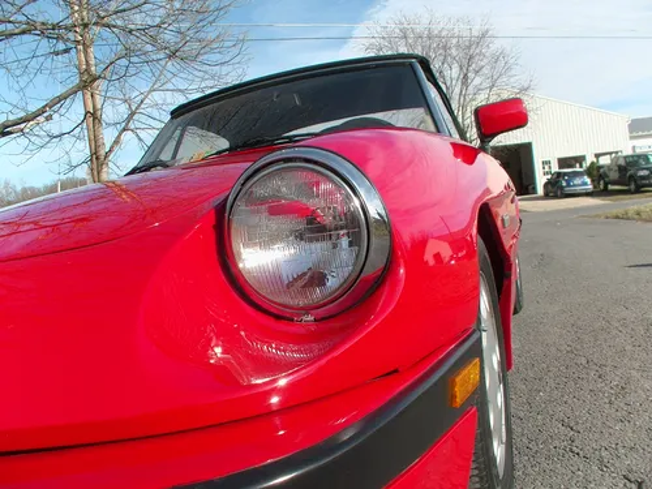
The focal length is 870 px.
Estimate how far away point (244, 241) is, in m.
2.335
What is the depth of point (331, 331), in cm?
226.1
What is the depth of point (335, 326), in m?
2.267
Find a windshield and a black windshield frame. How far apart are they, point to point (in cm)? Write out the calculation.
Windshield: pixel (295, 112), depth ≈ 352.6 cm
Black windshield frame: pixel (325, 71), depth ≈ 364.1 cm
Gap across the image ≈ 22.7 cm
Depth gap = 364.1 - 352.6 = 11.5 cm
Straight-line distance = sqrt(gap across the image^2 + depth gap^2) = sqrt(22.7^2 + 11.5^2) = 25.4 cm
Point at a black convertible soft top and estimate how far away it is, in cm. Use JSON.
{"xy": [304, 74], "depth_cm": 366.5}
